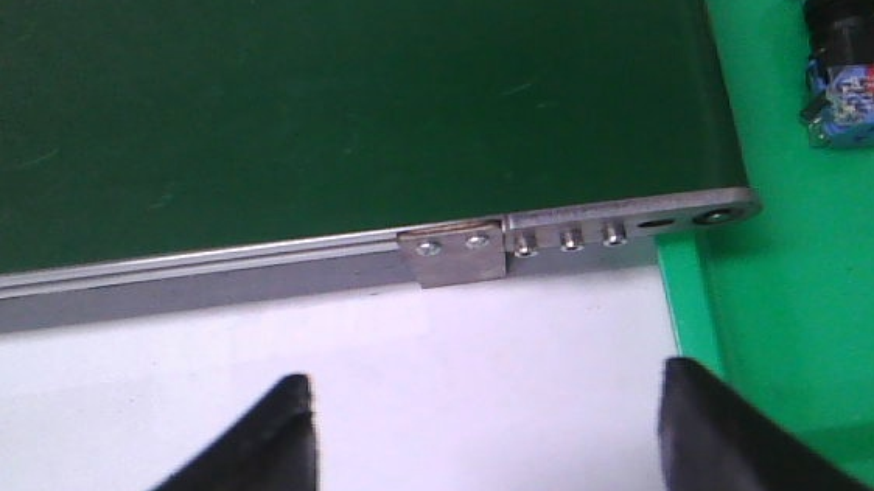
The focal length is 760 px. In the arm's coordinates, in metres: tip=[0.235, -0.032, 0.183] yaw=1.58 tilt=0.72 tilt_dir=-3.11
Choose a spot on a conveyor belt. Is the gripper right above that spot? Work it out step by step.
Conveyor belt: pixel (332, 64)
Spot straight below the gripper: (507, 471)
Gap right in the picture ~ -0.054 m
Gap up in the picture ~ 0.125 m
Picture right, in the arm's axes = (cos(yaw), sin(yaw)) = (cos(1.58), sin(1.58)) = (-0.009, 1.000)
Picture up, in the arm's axes = (-sin(yaw), cos(yaw)) = (-1.000, -0.009)
Move = gap right * picture right + gap up * picture up = -0.054 * (-0.009, 1.000) + 0.125 * (-1.000, -0.009) = (-0.125, -0.055) m
Goal = tip + move = (0.235, -0.032) + (-0.125, -0.055) = (0.110, -0.087) m
Length of the move = sqrt((-0.125)**2 + (-0.055)**2) = 0.137 m
Lined up (within 0.02 m)? 0.137 >= 0.02, so no
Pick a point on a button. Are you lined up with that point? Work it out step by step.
Button: pixel (857, 45)
Spot straight below the gripper: (507, 471)
Gap right in the picture ~ 0.136 m
Gap up in the picture ~ 0.149 m
Picture right, in the arm's axes = (cos(yaw), sin(yaw)) = (cos(1.58), sin(1.58)) = (-0.009, 1.000)
Picture up, in the arm's axes = (-sin(yaw), cos(yaw)) = (-1.000, -0.009)
Move = gap right * picture right + gap up * picture up = 0.136 * (-0.009, 1.000) + 0.149 * (-1.000, -0.009) = (-0.150, 0.135) m
Goal = tip + move = (0.235, -0.032) + (-0.150, 0.135) = (0.085, 0.103) m
Length of the move = sqrt((-0.150)**2 + 0.135**2) = 0.202 m
Lined up (within 0.02 m)? 0.202 >= 0.02, so no
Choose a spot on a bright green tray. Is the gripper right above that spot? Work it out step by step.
Bright green tray: pixel (797, 375)
Spot straight below the gripper: (507, 471)
Gap right in the picture ~ 0.109 m
Gap up in the picture ~ 0.033 m
Picture right, in the arm's axes = (cos(yaw), sin(yaw)) = (cos(1.58), sin(1.58)) = (-0.009, 1.000)
Picture up, in the arm's axes = (-sin(yaw), cos(yaw)) = (-1.000, -0.009)
Move = gap right * picture right + gap up * picture up = 0.109 * (-0.009, 1.000) + 0.033 * (-1.000, -0.009) = (-0.034, 0.109) m
Goal = tip + move = (0.235, -0.032) + (-0.034, 0.109) = (0.201, 0.077) m
Length of the move = sqrt((-0.034)**2 + 0.109**2) = 0.114 m
Lined up (within 0.02 m)? 0.114 >= 0.02, so no
